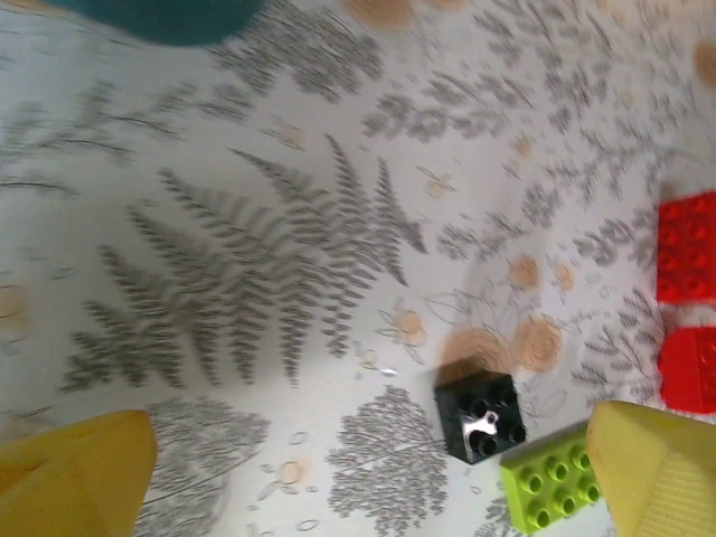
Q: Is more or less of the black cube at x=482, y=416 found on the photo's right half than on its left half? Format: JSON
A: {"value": "more"}
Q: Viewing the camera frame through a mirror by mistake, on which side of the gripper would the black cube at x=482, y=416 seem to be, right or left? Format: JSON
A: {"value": "left"}
